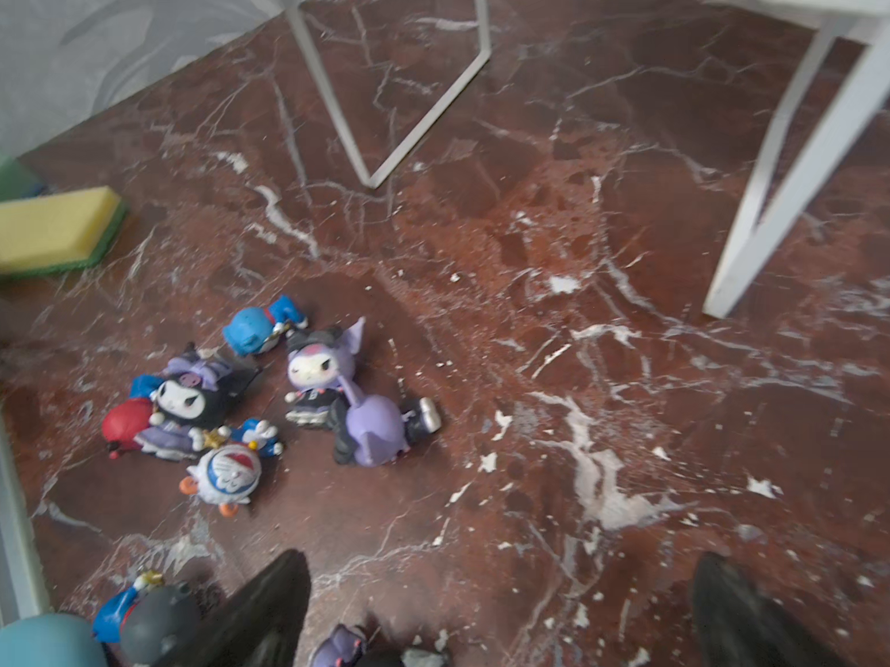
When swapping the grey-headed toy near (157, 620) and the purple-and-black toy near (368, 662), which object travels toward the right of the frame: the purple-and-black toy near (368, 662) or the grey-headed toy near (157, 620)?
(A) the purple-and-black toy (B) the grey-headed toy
B
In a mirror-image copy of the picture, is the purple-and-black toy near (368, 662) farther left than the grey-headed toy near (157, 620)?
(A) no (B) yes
B
